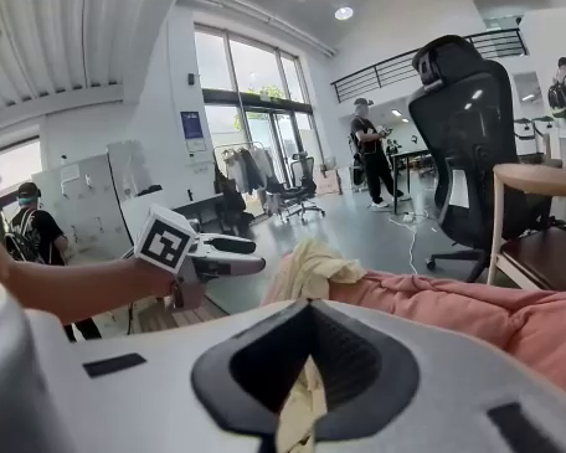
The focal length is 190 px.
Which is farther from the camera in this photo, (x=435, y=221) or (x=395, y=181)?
(x=395, y=181)

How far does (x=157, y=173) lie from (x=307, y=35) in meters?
5.407

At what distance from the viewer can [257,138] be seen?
3994mm

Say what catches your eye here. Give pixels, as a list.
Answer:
- cloth [314,269]

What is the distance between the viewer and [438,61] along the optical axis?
39.1cm

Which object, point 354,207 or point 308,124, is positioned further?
point 308,124

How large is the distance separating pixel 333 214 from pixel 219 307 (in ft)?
7.306

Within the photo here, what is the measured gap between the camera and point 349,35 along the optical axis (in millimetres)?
4052

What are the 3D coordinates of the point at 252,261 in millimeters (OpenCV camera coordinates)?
(-51, 58, 316)

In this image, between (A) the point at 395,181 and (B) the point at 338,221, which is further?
(B) the point at 338,221

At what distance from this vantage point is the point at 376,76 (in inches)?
167.55

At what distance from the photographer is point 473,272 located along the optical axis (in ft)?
2.163

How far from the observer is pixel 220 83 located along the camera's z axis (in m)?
3.245

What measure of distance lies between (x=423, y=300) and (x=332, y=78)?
739.8 cm

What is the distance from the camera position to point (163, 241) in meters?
0.240

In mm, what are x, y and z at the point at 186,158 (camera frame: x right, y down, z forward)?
(-1513, -1020, 2677)

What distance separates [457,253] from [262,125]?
439.6cm

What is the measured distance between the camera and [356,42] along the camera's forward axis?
4049 millimetres
